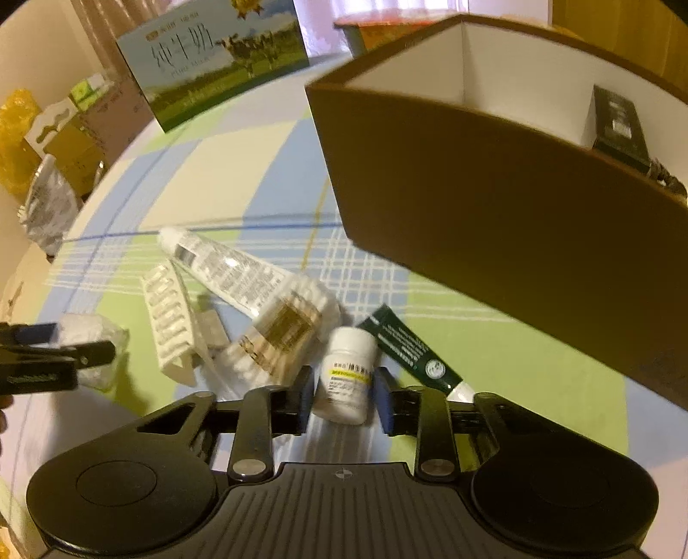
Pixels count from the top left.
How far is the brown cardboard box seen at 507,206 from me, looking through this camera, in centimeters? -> 11.5 cm
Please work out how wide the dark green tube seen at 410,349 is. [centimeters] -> 1.8 cm
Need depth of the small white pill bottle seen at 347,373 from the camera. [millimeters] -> 151 mm
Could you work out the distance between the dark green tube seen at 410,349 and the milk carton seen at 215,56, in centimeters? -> 49.5 cm
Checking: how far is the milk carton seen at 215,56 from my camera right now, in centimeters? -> 35.8 cm
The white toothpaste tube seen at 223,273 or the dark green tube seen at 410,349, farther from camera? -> the white toothpaste tube
